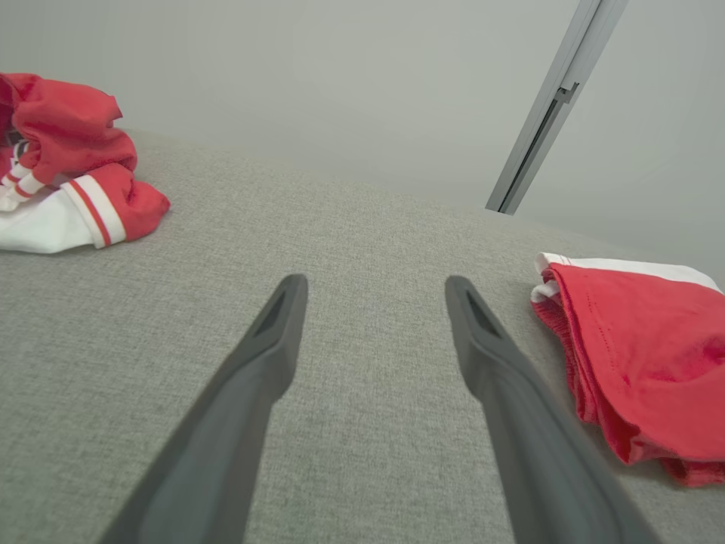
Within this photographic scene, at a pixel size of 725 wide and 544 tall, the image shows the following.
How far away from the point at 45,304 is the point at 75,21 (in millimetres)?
676

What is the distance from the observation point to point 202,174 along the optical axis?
340 millimetres

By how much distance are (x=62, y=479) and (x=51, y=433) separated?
2.0 centimetres

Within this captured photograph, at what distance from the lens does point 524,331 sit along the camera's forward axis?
0.807 feet

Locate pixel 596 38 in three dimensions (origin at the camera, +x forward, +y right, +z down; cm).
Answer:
(54.5, 37.3, -37.3)

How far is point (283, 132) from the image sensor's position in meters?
0.687

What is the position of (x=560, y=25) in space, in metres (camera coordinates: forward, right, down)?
(0.541, 0.311, -0.387)

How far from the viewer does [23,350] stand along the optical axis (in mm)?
176

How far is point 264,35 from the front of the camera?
596 mm

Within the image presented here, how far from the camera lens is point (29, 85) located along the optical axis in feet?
0.730

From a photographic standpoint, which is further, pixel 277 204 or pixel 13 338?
pixel 277 204

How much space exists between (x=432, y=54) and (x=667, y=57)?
1.268 feet

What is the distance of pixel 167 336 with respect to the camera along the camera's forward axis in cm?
19.5

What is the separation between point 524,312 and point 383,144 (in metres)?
0.500

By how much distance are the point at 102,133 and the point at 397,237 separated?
0.219 metres

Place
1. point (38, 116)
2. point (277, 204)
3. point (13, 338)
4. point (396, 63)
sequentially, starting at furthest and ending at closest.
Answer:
point (396, 63), point (277, 204), point (38, 116), point (13, 338)

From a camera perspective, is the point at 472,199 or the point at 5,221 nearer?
the point at 5,221

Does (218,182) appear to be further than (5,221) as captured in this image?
Yes

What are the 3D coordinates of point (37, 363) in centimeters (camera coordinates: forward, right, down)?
(17.3, -14.5, 4.1)

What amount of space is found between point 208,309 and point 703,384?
269 millimetres

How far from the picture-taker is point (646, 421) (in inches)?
6.57

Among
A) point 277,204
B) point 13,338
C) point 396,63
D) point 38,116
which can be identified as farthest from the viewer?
point 396,63

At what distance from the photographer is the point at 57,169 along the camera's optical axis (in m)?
0.236
